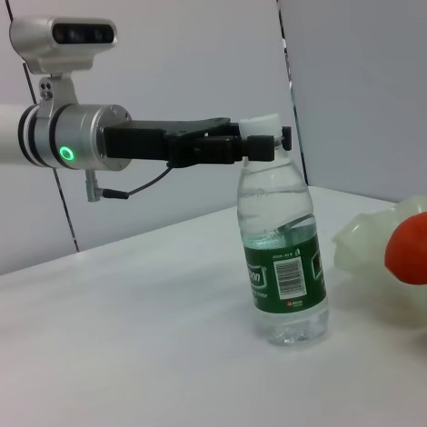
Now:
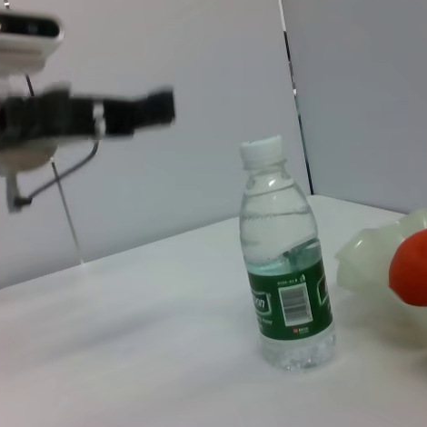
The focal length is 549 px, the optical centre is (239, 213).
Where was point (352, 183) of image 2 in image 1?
[347, 174]
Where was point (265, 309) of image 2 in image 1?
[261, 283]
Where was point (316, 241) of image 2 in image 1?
[311, 216]
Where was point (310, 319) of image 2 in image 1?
[304, 292]
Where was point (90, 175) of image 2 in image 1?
hidden
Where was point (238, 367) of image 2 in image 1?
[233, 345]
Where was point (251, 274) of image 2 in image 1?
[247, 249]
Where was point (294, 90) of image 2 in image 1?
[290, 82]
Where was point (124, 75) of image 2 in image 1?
[121, 62]
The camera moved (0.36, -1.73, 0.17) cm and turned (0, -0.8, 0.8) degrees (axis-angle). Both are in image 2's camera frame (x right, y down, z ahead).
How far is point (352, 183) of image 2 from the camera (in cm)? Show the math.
Match in image 1: (347, 174)
Lens distortion: small
Corrected for the turn = (347, 174) rotated by (0, 0.8, -0.8) degrees = (354, 172)
Disparity in y = 172 − 183 = -11 px
Pixels from centre = 172 − 213 = -41 px
Depth = (focal length × move down − pixels from centre × move ahead) ÷ disparity = (549 × (-1.73) − (-41) × 0.17) ÷ (-11) = (-949.77 − (-6.97)) ÷ (-11) = -942.8 ÷ (-11) = 85.7 cm
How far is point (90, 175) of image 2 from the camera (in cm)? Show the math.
Match in image 1: hidden, so can't triangulate
Depth ≈ 83.8 cm
